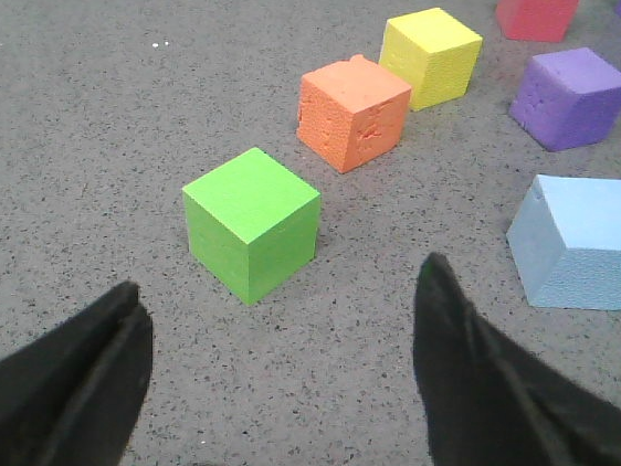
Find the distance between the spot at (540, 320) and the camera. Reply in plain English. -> Estimated at 352 mm.
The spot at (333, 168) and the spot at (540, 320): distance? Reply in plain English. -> Around 184 mm.
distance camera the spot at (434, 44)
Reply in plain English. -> I'd say 455 mm.
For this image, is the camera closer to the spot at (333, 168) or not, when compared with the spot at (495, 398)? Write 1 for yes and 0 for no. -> 0
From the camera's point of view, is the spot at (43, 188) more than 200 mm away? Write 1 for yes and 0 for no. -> 1
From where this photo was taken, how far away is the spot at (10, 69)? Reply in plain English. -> Approximately 496 mm.
